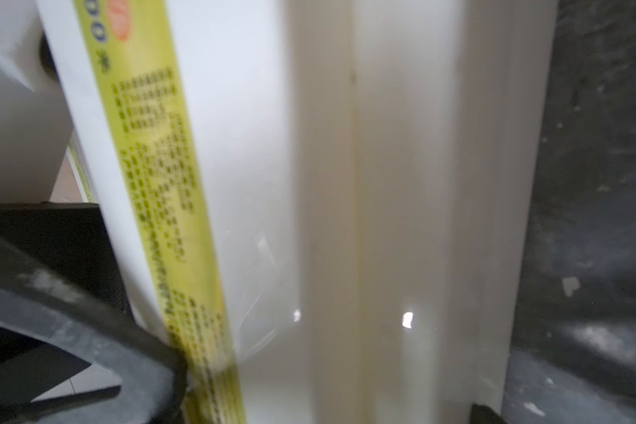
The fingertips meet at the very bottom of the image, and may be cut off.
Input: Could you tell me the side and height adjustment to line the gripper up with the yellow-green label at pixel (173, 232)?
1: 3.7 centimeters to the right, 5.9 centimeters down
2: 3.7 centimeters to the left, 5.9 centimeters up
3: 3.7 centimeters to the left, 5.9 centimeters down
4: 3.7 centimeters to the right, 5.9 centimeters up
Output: 2: 3.7 centimeters to the left, 5.9 centimeters up
